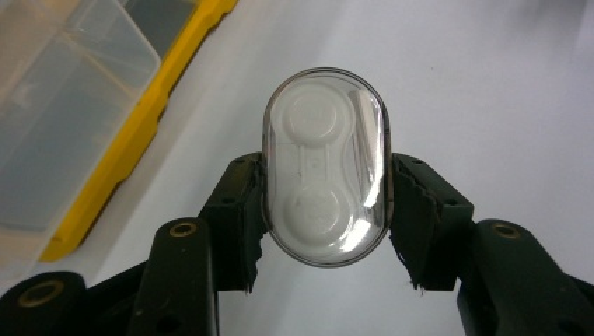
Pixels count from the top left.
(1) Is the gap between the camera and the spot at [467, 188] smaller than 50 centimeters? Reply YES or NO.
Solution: YES.
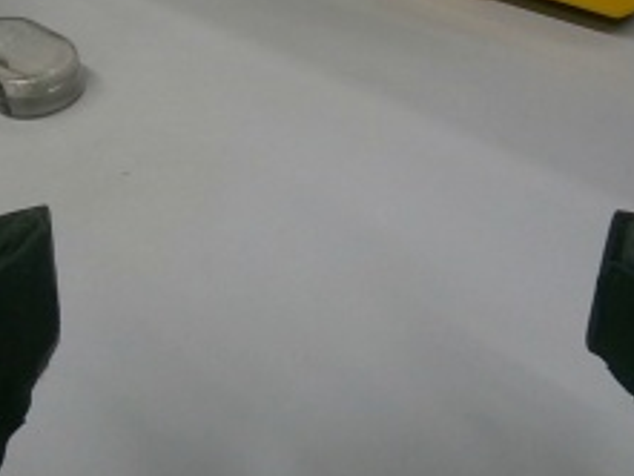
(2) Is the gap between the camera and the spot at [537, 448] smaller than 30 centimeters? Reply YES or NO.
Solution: YES.
